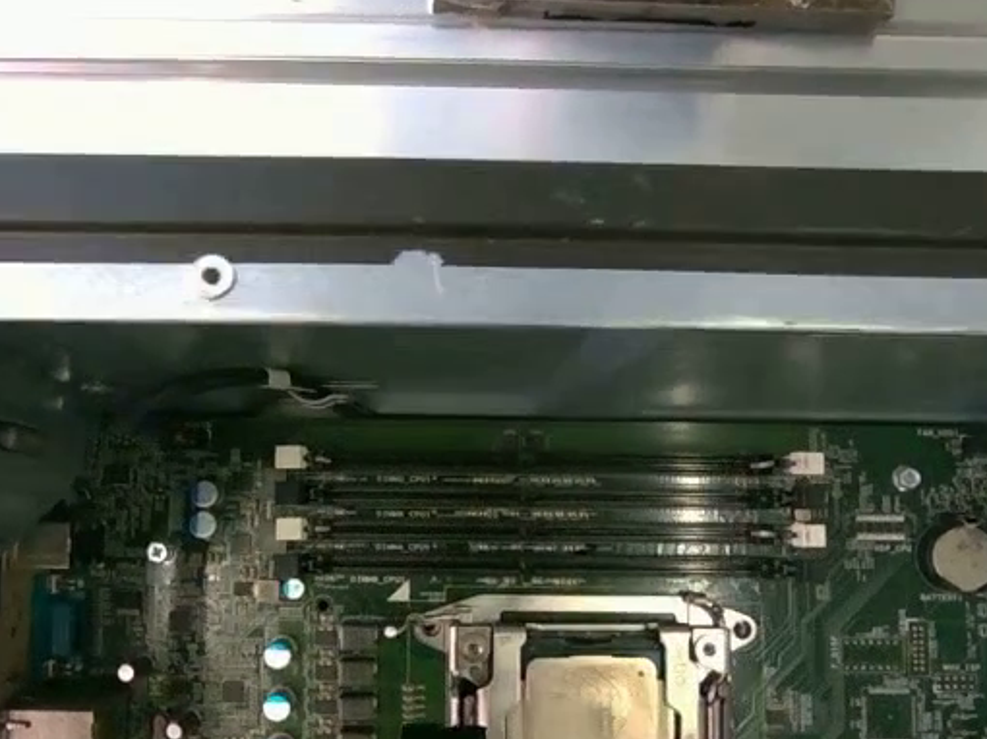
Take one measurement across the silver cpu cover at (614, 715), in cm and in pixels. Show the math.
Physical span ≈ 8.2 cm
Endpoints: (452, 717), (731, 714)
Span in the image = √((731 − 452)² + (717 − 714)²) = 279 px
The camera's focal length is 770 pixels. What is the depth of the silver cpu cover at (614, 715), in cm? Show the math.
Depth = focal length × physical span ÷ span in the image = 770 × 8.2 ÷ 279 = 22.6 cm
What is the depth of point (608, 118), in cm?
26.9
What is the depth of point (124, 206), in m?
0.085
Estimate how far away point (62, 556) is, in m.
0.206
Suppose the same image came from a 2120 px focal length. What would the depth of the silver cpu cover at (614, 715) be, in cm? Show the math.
Depth = focal length × physical span ÷ span in the image = 2120 × 8.2 ÷ 279 = 62.3 cm
